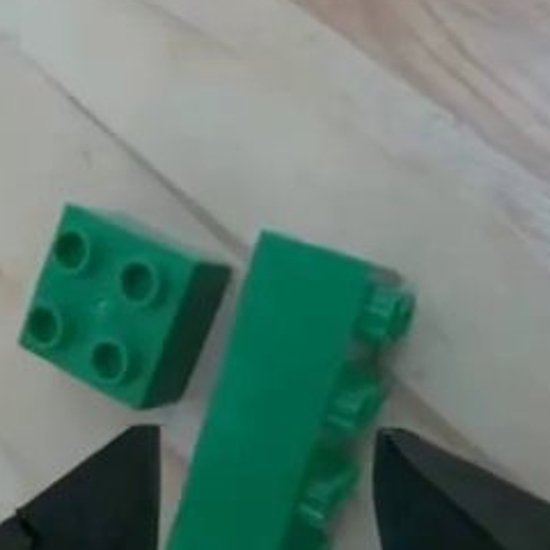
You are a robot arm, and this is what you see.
### If a person described the long green brick at (283, 464) as being to the left of the square green brick at (120, 308) here, did they make an error?
Yes.

### For the shortest reach from an image edge to the square green brick at (120, 308), should the arm enter from the right or left edge?
Left.

